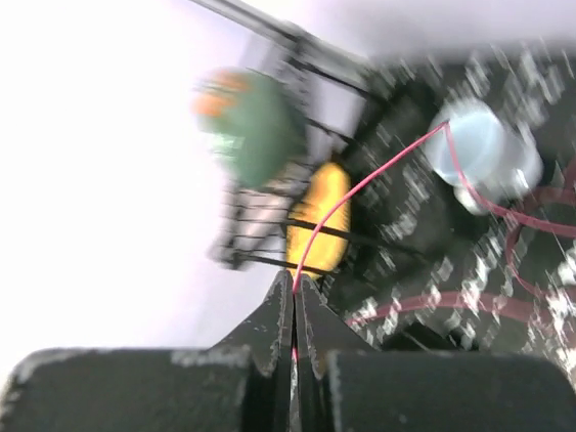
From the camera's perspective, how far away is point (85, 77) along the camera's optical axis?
653 mm

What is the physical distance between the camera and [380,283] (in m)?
0.63

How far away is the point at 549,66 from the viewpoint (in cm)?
46.7

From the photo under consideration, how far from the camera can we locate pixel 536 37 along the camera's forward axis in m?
0.46

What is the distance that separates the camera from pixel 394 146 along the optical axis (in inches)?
26.50

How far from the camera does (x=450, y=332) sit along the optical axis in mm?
503

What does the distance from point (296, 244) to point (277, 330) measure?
0.71 metres

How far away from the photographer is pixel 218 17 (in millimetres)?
701

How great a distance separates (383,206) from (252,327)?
60.4 cm

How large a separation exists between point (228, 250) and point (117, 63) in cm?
38.6

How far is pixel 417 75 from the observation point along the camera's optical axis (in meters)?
0.66

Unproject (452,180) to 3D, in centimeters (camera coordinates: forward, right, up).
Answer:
(44.0, 18.3, 3.9)

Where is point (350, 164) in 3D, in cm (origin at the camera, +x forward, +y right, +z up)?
(75.4, 11.8, 9.7)

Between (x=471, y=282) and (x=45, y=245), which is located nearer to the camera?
(x=471, y=282)

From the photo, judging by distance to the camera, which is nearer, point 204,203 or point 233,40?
point 233,40

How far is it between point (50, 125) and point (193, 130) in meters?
0.23

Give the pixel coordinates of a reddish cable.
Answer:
(374,173)

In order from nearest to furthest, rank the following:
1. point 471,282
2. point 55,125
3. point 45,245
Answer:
point 471,282
point 55,125
point 45,245
